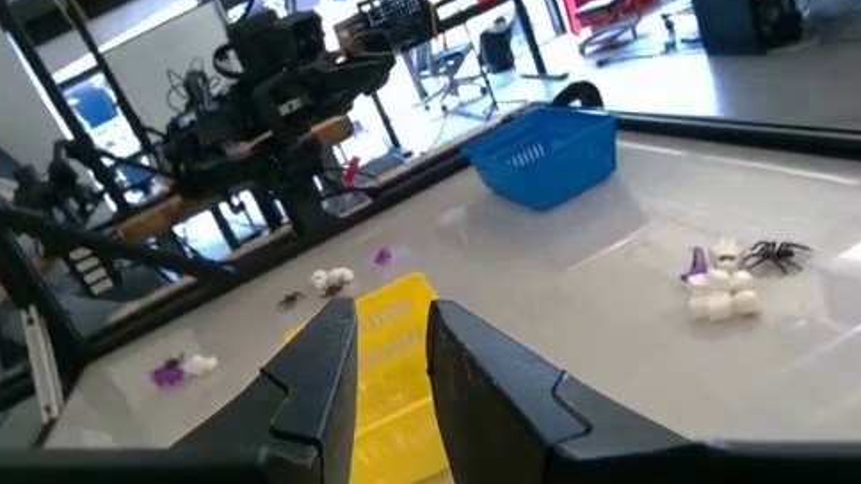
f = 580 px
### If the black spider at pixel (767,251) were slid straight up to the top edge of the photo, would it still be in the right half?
yes

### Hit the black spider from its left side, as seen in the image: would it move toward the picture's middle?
no

